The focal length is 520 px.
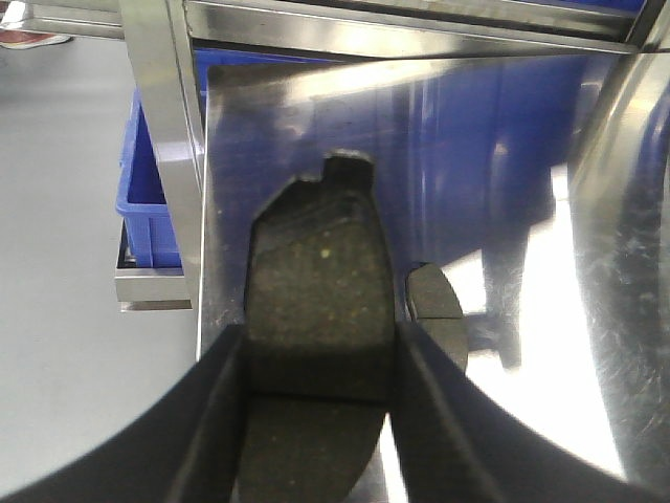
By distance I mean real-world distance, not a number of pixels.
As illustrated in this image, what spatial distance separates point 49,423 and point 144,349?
24.0cm

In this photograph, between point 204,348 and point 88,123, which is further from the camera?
point 88,123

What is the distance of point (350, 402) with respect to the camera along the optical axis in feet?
0.37

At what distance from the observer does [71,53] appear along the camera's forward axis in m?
2.19

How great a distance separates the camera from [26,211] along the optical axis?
1.54 m

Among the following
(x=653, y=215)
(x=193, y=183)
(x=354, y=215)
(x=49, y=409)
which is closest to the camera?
(x=354, y=215)

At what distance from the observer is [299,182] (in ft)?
0.39

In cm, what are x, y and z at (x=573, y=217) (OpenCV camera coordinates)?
(21.5, -0.9, 44.4)

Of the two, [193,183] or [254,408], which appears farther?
[193,183]

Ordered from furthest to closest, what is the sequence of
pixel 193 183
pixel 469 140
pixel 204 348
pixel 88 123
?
pixel 88 123, pixel 193 183, pixel 469 140, pixel 204 348

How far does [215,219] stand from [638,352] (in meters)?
0.33

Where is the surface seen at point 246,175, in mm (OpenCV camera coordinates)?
(-68, -48, 475)

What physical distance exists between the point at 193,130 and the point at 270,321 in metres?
0.58

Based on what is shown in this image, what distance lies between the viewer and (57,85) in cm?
202.1

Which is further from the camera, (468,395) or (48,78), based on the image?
(48,78)

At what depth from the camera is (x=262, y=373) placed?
4.32 inches

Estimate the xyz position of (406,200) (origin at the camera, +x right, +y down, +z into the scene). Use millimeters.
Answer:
(76, -24, 456)

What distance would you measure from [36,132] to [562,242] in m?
1.85

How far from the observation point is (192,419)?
7.9 centimetres

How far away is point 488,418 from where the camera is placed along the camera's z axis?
3.09 inches

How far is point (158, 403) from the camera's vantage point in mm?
87

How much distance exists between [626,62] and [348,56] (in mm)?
336

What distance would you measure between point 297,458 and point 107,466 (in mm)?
58
